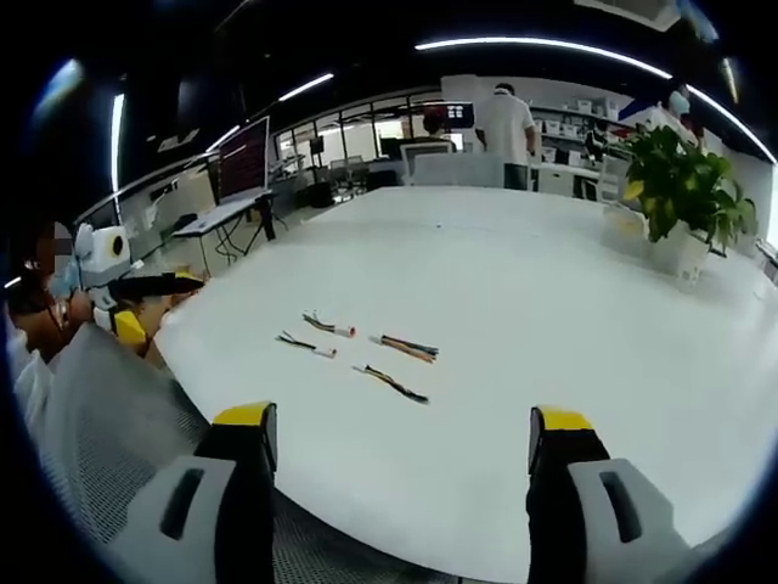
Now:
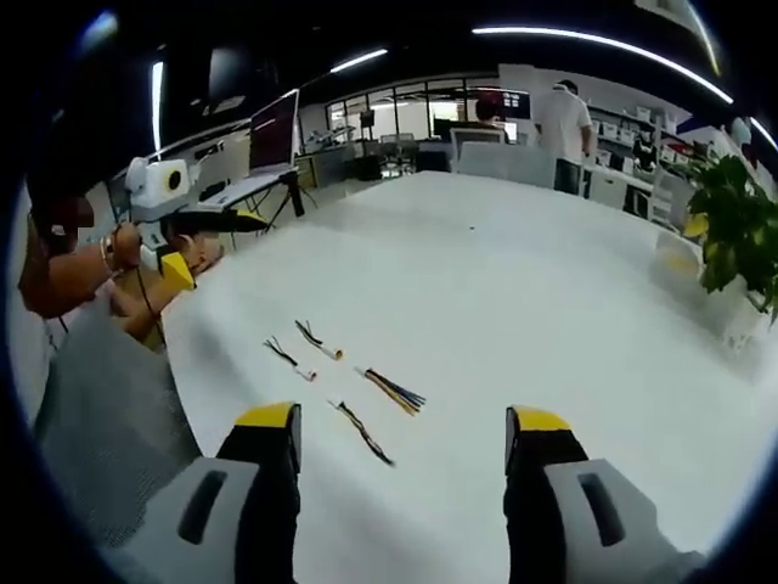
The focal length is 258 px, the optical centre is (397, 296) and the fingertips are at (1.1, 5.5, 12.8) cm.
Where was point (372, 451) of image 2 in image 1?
[404, 395]
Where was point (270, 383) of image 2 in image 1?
[291, 368]
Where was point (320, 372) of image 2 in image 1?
[339, 349]
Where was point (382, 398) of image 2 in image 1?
[401, 355]
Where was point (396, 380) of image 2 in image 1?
[409, 340]
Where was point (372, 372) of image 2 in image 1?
[387, 337]
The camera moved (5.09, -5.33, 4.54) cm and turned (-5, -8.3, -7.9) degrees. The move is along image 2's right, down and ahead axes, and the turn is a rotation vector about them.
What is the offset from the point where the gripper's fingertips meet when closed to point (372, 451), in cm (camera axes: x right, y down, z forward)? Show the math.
In image 1: (404, 395)
Lens distortion: too large to triangulate
Depth: about 18.7 cm
Right of the camera: about -2.1 cm
Down from the camera: about 13.0 cm
Offset = (right, down, depth) - fingertips = (-2.1, 13.0, 18.7) - (1.1, 5.5, 12.8) = (-3.2, 7.5, 5.9) cm
Between the fingers? no
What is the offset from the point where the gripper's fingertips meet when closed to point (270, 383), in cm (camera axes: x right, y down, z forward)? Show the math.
In image 1: (291, 368)
Lens distortion: too large to triangulate
Depth: about 24.8 cm
Right of the camera: about -14.0 cm
Down from the camera: about 9.6 cm
Offset = (right, down, depth) - fingertips = (-14.0, 9.6, 24.8) - (1.1, 5.5, 12.8) = (-15.1, 4.1, 12.0) cm
Between the fingers? no
